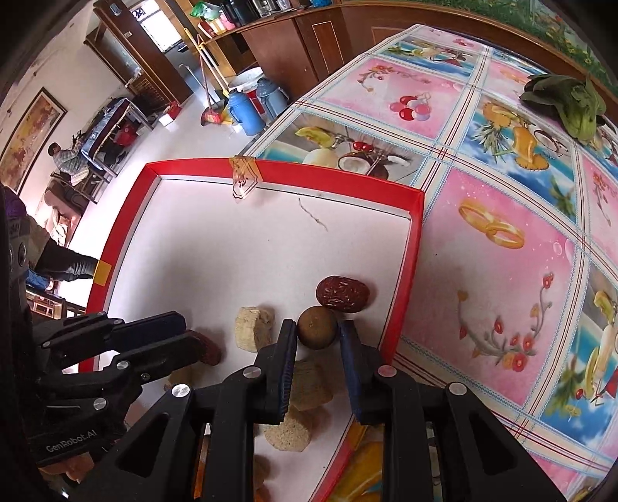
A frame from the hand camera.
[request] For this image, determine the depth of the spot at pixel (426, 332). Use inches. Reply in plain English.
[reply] Along the camera's viewing axis, the spot at pixel (426, 332) is 4.8 inches out.
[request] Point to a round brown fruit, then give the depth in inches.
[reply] (317, 327), 4.5 inches
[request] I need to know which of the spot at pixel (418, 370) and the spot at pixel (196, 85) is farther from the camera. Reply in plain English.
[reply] Of the pair the spot at pixel (418, 370) and the spot at pixel (196, 85), the one farther out is the spot at pixel (196, 85).
